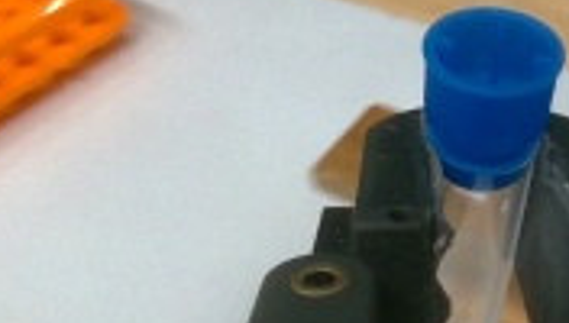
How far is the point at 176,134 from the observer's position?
37.4 centimetres

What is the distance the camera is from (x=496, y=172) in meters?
0.074

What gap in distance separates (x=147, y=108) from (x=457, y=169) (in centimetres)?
33.2

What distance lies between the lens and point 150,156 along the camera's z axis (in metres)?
0.366

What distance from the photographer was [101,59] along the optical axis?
43.4 cm

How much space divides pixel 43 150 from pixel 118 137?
0.038 metres

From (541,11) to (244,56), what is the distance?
0.611ft

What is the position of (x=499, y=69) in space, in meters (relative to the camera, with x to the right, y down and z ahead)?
(0.022, -0.010, 0.071)

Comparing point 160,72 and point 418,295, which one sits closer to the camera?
point 418,295

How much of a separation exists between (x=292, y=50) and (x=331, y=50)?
0.023m

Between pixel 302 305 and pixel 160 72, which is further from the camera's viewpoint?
pixel 160 72

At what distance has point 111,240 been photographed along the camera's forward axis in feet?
1.084

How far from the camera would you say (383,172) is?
0.266ft

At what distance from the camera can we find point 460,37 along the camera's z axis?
7.2 centimetres

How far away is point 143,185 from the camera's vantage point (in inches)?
13.85

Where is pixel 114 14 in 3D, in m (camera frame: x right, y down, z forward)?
(-0.096, -0.086, 0.429)

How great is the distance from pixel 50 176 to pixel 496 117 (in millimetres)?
331

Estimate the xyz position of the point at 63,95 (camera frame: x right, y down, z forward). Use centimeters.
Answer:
(-12.0, -3.7, 41.7)

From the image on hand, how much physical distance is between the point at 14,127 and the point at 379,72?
0.198m

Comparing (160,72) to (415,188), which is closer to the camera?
(415,188)

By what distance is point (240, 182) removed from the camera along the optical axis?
339 mm
